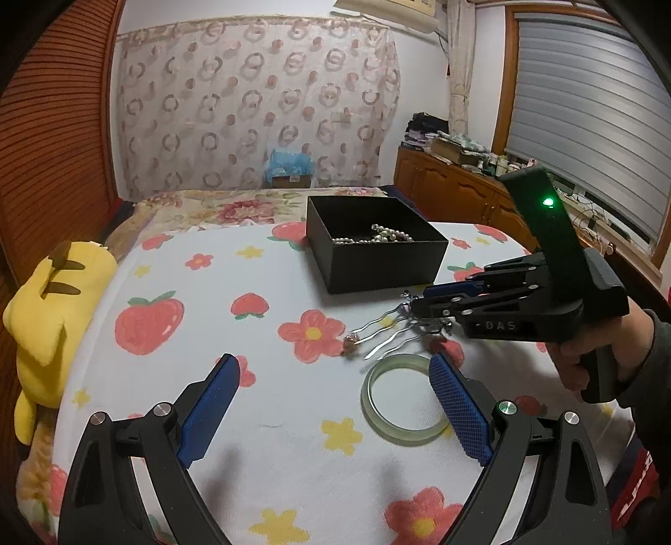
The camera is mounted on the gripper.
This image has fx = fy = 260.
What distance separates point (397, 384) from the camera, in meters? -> about 0.181 meters
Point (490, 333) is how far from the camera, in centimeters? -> about 13.9 centimeters
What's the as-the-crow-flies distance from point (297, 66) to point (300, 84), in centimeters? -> about 16.5 centimeters
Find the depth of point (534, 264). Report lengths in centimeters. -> about 17.4 centimeters
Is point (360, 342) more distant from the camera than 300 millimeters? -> no
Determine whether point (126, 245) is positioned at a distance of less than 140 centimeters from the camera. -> yes
